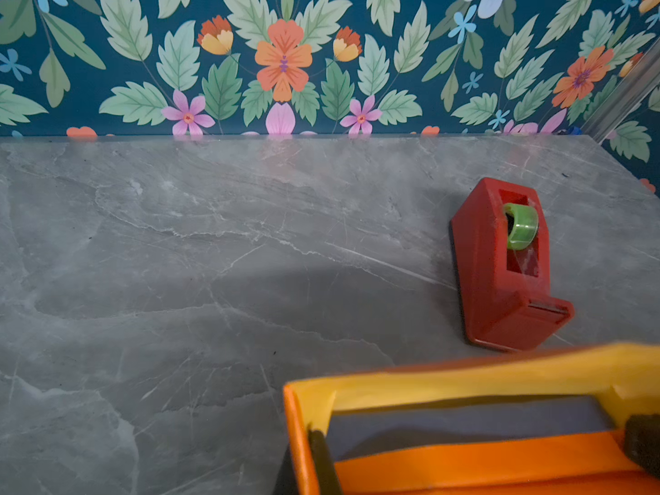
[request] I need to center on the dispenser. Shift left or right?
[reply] Right.
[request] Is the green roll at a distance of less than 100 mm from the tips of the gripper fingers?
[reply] Nope.
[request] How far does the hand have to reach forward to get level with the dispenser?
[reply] 181 mm.
